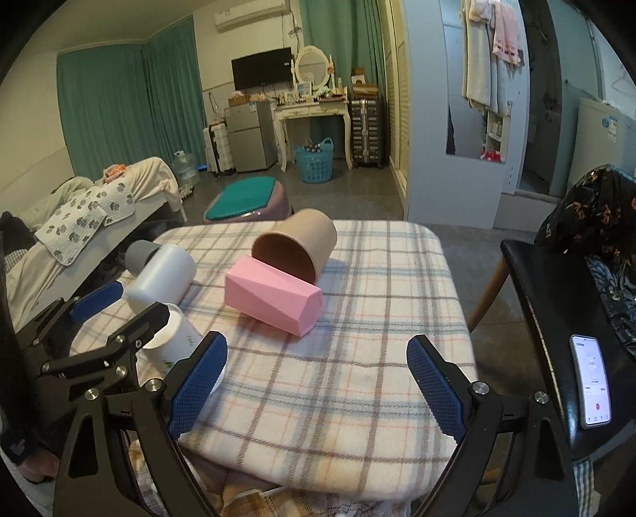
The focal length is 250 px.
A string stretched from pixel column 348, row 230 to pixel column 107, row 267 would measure 1618 mm.
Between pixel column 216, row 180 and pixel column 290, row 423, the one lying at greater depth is pixel column 216, row 180.
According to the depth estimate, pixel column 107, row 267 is 1167 mm from the camera.
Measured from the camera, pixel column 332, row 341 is 242 mm away.
